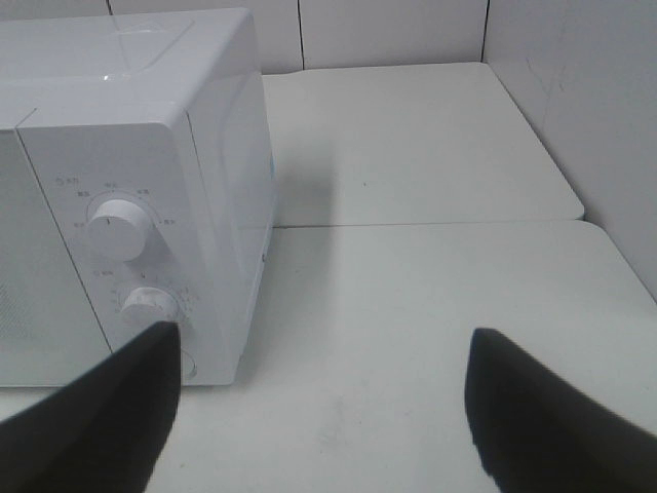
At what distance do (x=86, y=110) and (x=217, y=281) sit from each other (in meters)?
0.14

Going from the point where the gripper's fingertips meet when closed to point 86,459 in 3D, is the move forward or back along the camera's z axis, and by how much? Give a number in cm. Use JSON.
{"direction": "back", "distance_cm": 5.0}

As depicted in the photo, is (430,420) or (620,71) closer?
(430,420)

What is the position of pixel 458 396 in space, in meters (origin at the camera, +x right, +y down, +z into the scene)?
(0.106, 0.139, 0.423)

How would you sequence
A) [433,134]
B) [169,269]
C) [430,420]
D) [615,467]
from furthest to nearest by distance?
[433,134] > [430,420] > [169,269] > [615,467]

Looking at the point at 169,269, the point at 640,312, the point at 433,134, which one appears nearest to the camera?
the point at 169,269

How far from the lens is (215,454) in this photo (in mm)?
394

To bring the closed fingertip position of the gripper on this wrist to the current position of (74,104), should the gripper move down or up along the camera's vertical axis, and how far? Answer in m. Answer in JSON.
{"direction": "up", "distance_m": 0.109}

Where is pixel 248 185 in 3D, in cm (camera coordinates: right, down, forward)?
(-7.6, -4.1, 49.3)

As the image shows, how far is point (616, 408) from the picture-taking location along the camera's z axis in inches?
16.07

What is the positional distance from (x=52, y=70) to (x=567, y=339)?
481 millimetres

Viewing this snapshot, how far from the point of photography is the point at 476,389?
11.6cm

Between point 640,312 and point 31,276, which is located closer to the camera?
point 31,276

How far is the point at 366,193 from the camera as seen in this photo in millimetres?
679

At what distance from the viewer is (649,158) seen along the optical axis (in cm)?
50.3

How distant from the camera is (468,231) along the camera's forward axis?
60.2cm

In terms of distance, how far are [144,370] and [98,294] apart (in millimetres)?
312

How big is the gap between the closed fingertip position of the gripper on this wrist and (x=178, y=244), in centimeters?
24.8

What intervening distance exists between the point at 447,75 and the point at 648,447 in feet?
3.30

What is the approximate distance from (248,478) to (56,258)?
20.8cm

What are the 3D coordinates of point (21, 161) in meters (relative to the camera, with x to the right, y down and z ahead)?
(-0.186, -0.040, 0.313)

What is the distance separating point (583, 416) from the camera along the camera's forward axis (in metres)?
0.08

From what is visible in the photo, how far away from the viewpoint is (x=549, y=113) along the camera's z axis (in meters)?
0.74

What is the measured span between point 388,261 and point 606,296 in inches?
8.51

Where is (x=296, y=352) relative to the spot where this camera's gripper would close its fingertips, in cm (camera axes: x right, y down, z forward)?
(-3.0, 8.3, 34.9)

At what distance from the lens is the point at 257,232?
20.51 inches

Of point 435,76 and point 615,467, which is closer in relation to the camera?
point 615,467
